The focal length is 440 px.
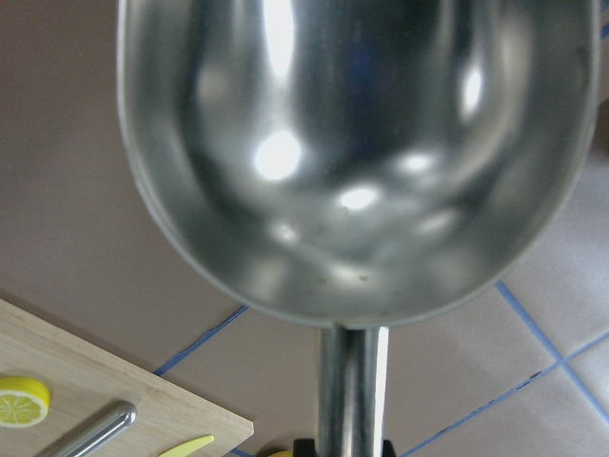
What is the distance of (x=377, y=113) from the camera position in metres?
0.12

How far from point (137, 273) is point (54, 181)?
106 mm

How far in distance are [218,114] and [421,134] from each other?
58mm

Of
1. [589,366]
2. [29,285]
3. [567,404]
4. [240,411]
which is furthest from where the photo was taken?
[567,404]

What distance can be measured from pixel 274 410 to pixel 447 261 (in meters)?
0.48

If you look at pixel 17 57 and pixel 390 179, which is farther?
pixel 17 57

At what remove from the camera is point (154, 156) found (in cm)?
12.5

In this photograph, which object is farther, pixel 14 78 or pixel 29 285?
pixel 29 285

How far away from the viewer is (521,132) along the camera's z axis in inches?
4.85

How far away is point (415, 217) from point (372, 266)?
19 mm

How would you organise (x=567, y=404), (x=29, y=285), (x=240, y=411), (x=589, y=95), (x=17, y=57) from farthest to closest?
(x=567, y=404), (x=240, y=411), (x=29, y=285), (x=17, y=57), (x=589, y=95)

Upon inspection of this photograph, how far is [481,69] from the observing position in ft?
0.41

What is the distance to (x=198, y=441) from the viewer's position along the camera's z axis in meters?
0.52

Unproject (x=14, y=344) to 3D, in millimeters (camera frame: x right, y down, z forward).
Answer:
(-263, 106, 396)

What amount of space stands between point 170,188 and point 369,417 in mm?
81

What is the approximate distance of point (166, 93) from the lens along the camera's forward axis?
12.6 cm

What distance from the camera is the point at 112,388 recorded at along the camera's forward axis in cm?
45.1

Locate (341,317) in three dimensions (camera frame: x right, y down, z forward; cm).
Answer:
(0.9, 2.3, 11.0)

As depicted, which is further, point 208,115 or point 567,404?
point 567,404

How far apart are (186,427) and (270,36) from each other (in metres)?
0.49

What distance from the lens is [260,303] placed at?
0.11 m

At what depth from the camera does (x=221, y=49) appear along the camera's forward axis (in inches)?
4.93

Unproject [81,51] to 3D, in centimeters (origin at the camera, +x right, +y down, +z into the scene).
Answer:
(-14.9, -11.6, 29.1)
